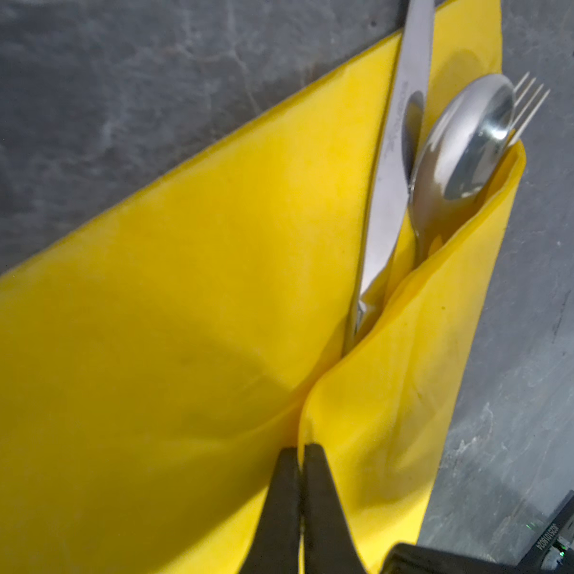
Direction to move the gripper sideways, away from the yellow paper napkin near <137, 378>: right.
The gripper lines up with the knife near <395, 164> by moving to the right.
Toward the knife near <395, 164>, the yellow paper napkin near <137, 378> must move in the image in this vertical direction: up.
